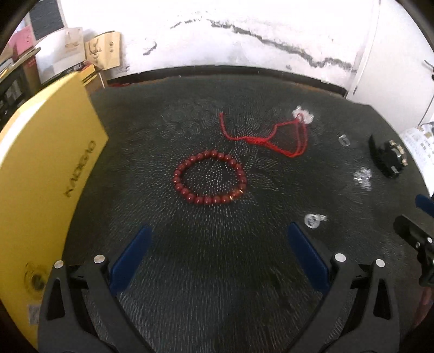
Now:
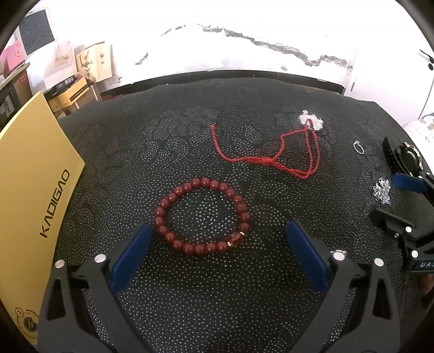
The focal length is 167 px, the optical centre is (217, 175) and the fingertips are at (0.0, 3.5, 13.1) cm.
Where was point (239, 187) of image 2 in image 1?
[240, 159]
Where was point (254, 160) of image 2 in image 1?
[251, 139]
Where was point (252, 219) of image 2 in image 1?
[248, 182]
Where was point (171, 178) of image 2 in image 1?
[187, 150]
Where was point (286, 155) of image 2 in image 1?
[278, 139]
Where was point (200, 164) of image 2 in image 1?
[210, 141]
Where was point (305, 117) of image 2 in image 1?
[297, 112]
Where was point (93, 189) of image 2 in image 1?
[117, 158]
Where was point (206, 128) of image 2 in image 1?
[214, 115]
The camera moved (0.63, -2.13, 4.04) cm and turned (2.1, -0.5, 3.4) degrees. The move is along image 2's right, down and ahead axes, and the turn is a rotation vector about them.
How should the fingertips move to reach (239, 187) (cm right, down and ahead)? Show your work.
Match in image 1: (240, 159)
Lens distortion: small
Without the rotation = (240, 159) rotated by (-2.1, 0.5, -3.4) degrees = (241, 164)
Parallax in y = 164 - 187 = -23 px
Pixels from centre = 164 - 175 = -11 px
Depth = (focal length × move down - pixels from centre × move ahead) / parallax = (167 × (-2.13) - (-11) × 4.04) / (-23) = (-355.71 - (-44.44)) / (-23) = -311.27 / (-23) = 13.5 cm
Right of the camera = (x - centre x) × depth / focal length = (239 - 217) × 13.5 / 167 = 1.8 cm
Down from the camera = (y - centre y) × depth / focal length = (187 - 175) × 13.5 / 167 = 1.0 cm
Offset = (right, down, depth) - fingertips = (1.8, 1.0, 13.5) - (0.0, 3.5, 13.1) = (1.8, -2.5, 0.4) cm
Between the fingers? no
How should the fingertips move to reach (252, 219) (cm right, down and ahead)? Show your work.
Match in image 1: (248, 182)
Lens distortion: small
Without the rotation = (248, 182) rotated by (-2.1, 0.5, -3.4) degrees = (250, 186)
Parallax in y = 186 - 219 = -33 px
Pixels from centre = 186 - 175 = 11 px
Depth = (focal length × move down - pixels from centre × move ahead) / parallax = (167 × (-2.13) - 11 × 4.04) / (-33) = (-355.71 - 44.44) / (-33) = -400.15 / (-33) = 12.1 cm
Right of the camera = (x - centre x) × depth / focal length = (252 - 217) × 12.1 / 167 = 2.5 cm
Down from the camera = (y - centre y) × depth / focal length = (219 - 175) × 12.1 / 167 = 3.2 cm
Offset = (right, down, depth) - fingertips = (2.5, 3.2, 12.1) - (0.0, 3.5, 13.1) = (2.5, -0.3, -1.0) cm
Between the fingers? maybe
